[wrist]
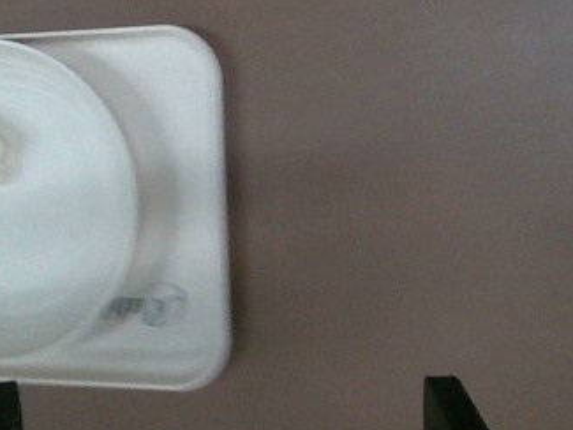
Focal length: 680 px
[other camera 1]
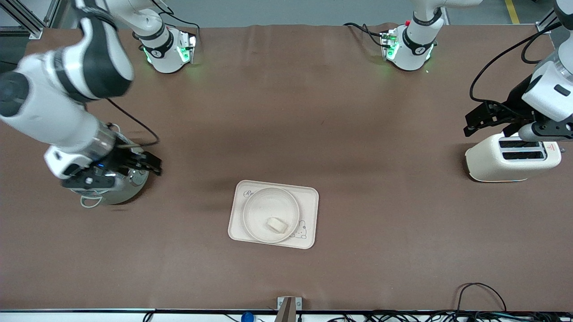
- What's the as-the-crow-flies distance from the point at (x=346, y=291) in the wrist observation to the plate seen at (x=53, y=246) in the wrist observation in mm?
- 186 mm
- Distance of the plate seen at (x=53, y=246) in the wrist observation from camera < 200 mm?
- No
